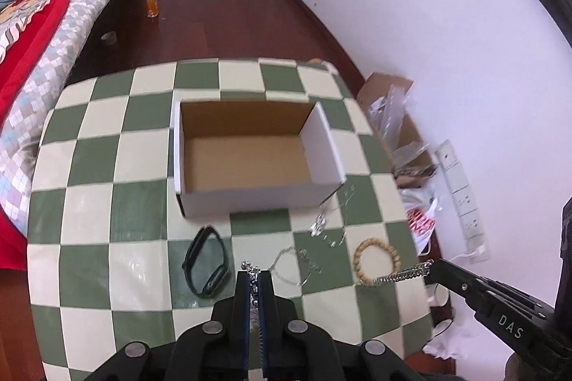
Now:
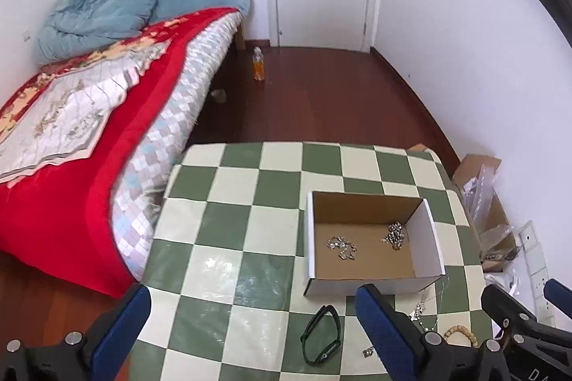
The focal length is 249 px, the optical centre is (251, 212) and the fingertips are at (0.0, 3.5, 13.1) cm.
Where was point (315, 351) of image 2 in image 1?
[202, 281]
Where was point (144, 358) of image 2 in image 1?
[44, 324]
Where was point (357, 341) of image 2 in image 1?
[251, 263]
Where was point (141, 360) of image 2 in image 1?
[42, 327]
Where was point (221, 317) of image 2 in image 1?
[101, 259]
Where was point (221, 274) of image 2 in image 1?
[95, 212]
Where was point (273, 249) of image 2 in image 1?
[144, 175]
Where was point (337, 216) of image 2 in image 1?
[213, 127]
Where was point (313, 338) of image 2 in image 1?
[199, 267]
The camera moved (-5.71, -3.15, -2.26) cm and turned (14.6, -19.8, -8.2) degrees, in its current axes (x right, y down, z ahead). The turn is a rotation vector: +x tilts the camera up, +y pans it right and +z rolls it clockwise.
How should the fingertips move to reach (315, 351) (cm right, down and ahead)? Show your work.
Match in image 1: (202, 281)
Lens distortion: too large to triangulate
Depth ≈ 26.7 cm
Right of the camera ≈ 7.9 cm
Down from the camera ≈ 17.1 cm
From the fingertips = (right, down, depth) − fingertips = (7.9, 17.1, 26.7) − (0.0, 3.5, 13.1) = (7.9, 13.6, 13.6) cm
Would closing now pinch that exact spot? no
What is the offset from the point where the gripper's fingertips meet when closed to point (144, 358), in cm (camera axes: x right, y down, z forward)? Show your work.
Match in image 1: (44, 324)
Lens distortion: too large to triangulate
Depth ≈ 27.1 cm
Right of the camera ≈ -14.4 cm
Down from the camera ≈ 19.6 cm
From the fingertips = (right, down, depth) − fingertips = (-14.4, 19.6, 27.1) − (0.0, 3.5, 13.1) = (-14.4, 16.1, 14.0) cm
Would closing now pinch that exact spot? no
